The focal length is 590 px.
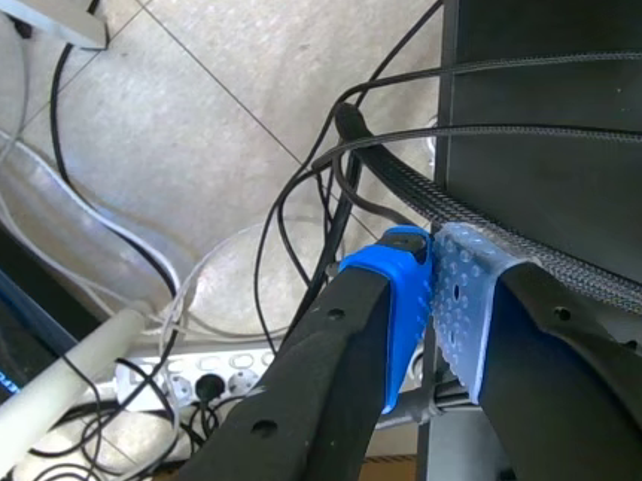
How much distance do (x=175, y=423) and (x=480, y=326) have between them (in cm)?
75.8

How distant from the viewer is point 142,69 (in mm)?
749

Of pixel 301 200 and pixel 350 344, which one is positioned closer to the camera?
pixel 350 344

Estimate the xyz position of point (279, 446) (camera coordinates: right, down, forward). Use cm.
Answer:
(-0.4, 2.2, 6.5)

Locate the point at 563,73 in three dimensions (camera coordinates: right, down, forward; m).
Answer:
(0.117, -0.081, 0.271)

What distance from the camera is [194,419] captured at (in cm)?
79.8

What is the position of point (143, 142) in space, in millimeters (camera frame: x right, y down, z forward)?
(-222, -125, 765)

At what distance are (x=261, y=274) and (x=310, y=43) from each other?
30.6 centimetres

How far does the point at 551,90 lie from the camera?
27.2 centimetres

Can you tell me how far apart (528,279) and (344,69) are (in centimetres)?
69.1

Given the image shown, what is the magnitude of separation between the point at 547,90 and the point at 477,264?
0.204 meters

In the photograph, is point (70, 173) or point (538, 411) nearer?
point (538, 411)

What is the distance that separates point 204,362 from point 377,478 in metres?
0.271

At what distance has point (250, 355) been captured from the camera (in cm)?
76.8

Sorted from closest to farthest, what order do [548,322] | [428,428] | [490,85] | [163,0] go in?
1. [548,322]
2. [490,85]
3. [428,428]
4. [163,0]

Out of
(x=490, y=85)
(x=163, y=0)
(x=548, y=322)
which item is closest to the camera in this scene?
(x=548, y=322)

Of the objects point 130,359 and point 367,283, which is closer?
point 367,283

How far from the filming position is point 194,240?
0.787m

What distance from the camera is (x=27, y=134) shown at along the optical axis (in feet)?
2.504

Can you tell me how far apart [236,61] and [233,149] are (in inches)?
4.34

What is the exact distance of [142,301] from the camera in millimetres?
800

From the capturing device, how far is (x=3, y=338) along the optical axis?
0.725m

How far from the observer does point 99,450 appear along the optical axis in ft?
2.678
